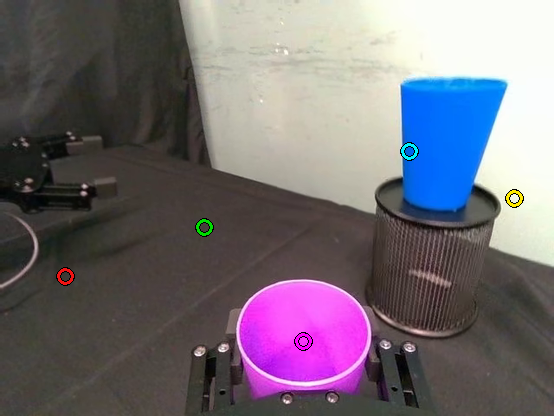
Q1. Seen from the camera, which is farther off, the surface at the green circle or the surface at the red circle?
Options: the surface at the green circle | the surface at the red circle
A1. the surface at the green circle

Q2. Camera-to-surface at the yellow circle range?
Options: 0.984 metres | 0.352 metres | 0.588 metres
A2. 0.588 metres

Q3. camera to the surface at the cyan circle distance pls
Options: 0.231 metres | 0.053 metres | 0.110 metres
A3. 0.231 metres

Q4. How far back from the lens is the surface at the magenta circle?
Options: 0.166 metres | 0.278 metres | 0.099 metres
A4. 0.166 metres

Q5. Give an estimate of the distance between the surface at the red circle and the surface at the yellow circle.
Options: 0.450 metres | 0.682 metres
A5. 0.682 metres

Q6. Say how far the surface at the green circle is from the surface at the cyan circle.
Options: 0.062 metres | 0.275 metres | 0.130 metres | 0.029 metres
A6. 0.275 metres

